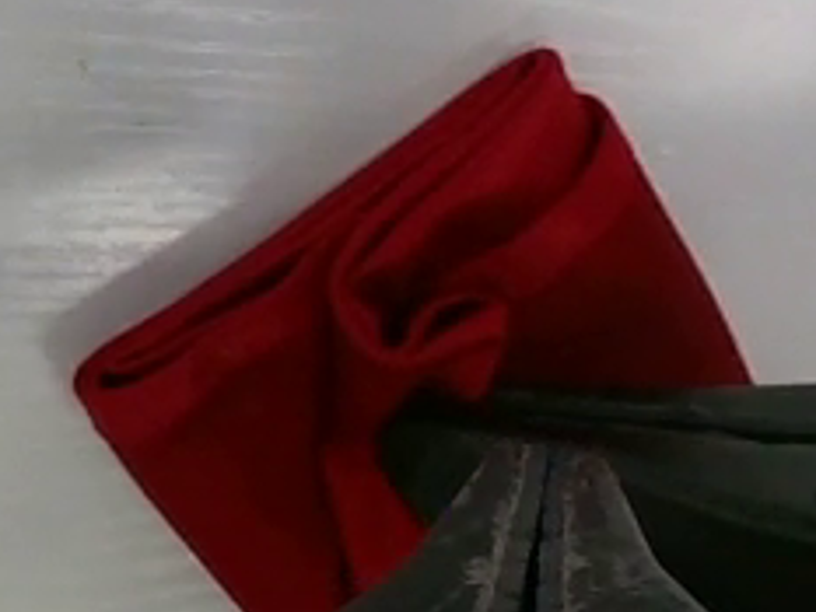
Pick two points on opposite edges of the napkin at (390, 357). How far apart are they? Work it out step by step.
Physical size ~ 8.6 cm
Edge pixels: (147, 498), (660, 203)
Apparent size = sqrt((660 - 147)**2 + (498 - 203)**2) = 592 px
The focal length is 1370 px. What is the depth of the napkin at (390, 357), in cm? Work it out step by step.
Distance from the camera = focal length * physical size / apparent size = 1370 * 8.6 / 592 = 19.9 cm
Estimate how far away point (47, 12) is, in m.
0.164
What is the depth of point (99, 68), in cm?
17.0
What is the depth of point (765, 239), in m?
0.245
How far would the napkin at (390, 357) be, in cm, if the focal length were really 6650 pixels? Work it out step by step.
Distance from the camera = focal length * physical size / apparent size = 6650 * 8.6 / 592 = 96.6 cm
